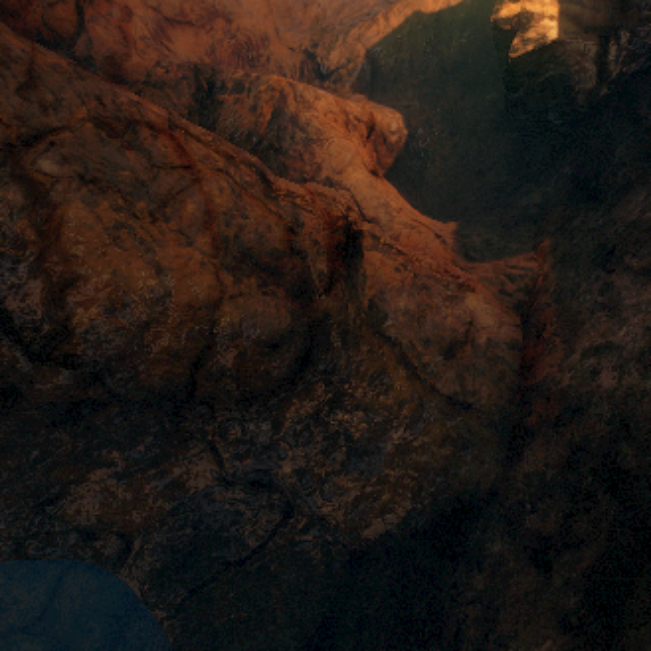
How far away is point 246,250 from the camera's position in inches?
158

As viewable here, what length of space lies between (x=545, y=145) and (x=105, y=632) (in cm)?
911

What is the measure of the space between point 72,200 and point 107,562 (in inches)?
127

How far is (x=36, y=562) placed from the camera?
11316 mm

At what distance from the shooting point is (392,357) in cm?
402

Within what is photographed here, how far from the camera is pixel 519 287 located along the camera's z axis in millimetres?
4549

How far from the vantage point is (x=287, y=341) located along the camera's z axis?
3.92 metres

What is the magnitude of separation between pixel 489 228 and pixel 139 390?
10.0 ft

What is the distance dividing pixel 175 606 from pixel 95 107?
3.82m

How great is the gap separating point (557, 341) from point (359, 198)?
6.78 ft

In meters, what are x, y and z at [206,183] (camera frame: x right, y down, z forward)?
(-0.67, -0.84, 3.98)

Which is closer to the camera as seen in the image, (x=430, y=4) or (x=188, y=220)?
(x=188, y=220)

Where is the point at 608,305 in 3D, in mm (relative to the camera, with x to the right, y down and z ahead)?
(1779, -125, 3733)

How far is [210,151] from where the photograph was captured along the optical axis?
4084mm

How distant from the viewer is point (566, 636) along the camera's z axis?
112 inches

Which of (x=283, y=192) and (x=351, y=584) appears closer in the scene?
(x=283, y=192)

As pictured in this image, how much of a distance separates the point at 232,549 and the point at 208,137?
320 centimetres

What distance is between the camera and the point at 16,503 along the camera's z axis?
5147 millimetres

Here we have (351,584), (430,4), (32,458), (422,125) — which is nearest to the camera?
(351,584)

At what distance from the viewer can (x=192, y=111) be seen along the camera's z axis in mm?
5338

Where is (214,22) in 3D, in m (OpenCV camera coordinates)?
(-1.08, -3.12, 6.96)

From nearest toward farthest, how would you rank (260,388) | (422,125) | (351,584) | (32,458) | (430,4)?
(260,388) → (351,584) → (32,458) → (422,125) → (430,4)
